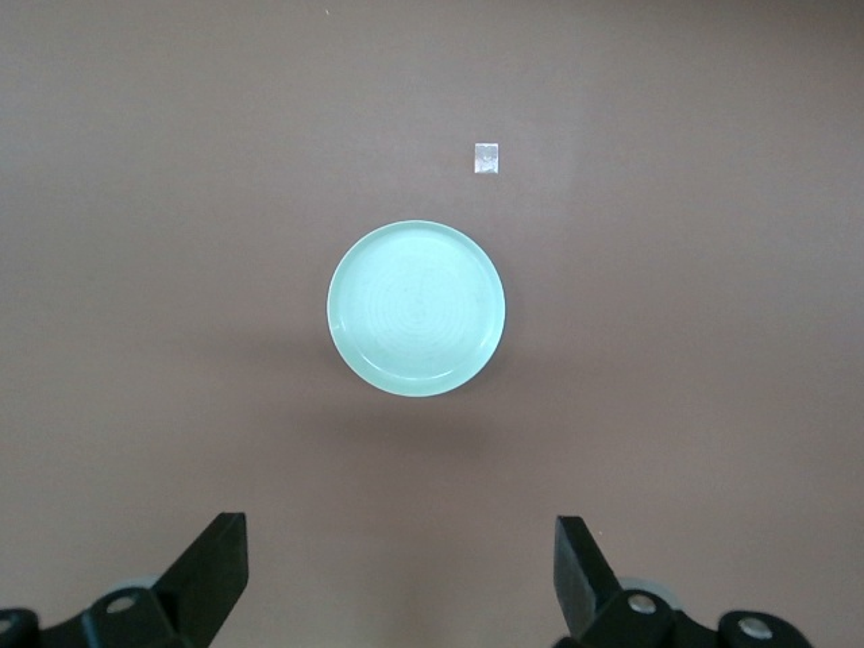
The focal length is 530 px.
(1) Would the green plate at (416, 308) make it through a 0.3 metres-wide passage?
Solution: Yes
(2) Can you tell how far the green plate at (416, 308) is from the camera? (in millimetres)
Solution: 560
